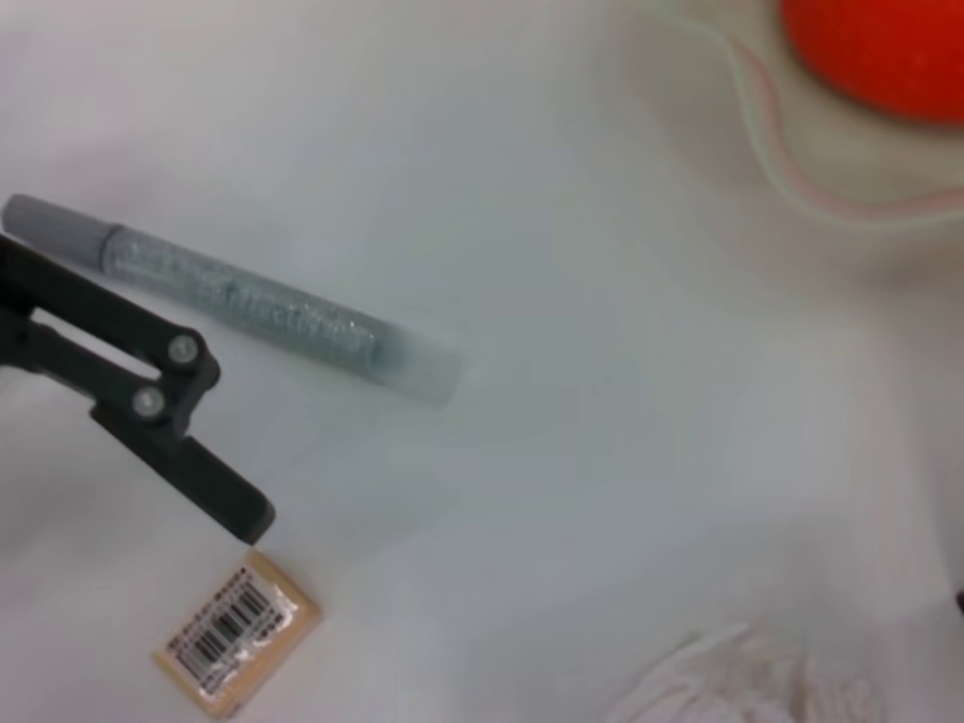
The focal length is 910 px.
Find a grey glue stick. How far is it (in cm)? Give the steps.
Location: (249, 302)
Edges: (220, 321), (240, 269)
Span in pixels = √((240 − 220)² + (321 − 269)²) = 56 px
True span ≈ 1.5 cm
Depth = focal length × true span / span in pixels = 910 × 1.5 / 56 = 24.4 cm
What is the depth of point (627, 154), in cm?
25.6
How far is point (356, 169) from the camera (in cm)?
25.9
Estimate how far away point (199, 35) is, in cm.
27.7
